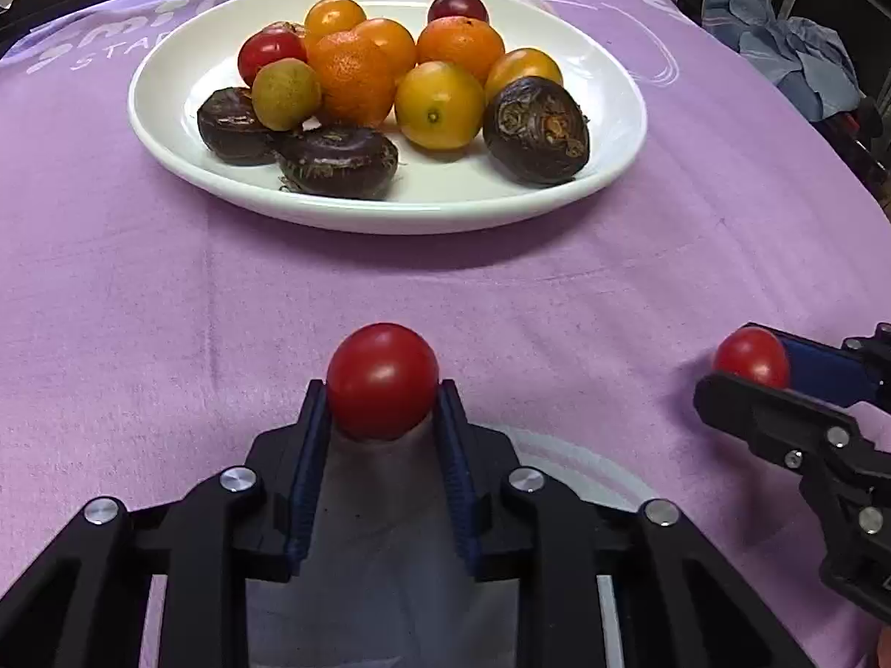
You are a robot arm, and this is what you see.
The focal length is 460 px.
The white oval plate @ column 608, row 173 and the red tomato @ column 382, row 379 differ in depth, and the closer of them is the red tomato.
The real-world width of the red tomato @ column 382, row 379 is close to twenty-eight millimetres.
